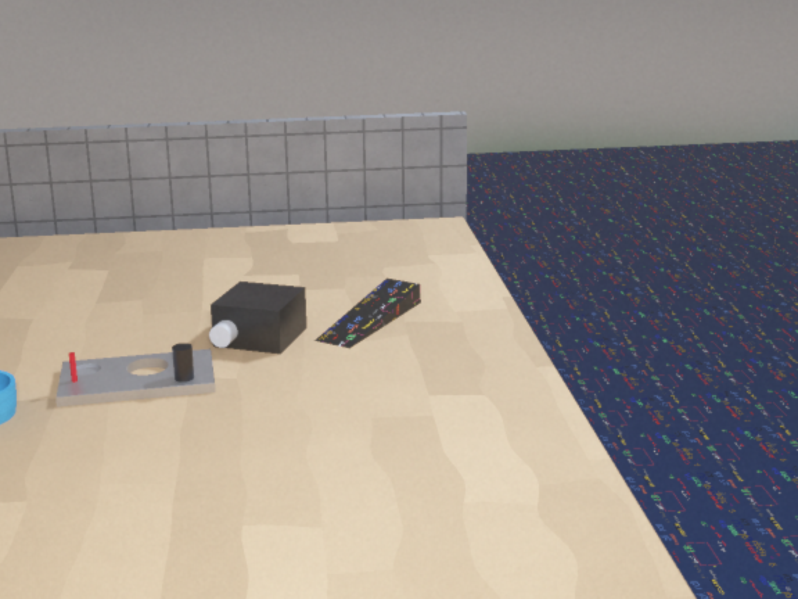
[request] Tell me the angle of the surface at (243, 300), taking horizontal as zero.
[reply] 0°
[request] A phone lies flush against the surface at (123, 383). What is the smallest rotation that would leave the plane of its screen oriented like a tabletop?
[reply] 1°
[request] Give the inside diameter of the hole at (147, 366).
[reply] 1.5 inches
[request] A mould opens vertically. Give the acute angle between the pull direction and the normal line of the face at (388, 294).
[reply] 9°
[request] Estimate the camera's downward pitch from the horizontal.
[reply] 20°
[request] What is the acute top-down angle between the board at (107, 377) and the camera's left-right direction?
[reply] 12°
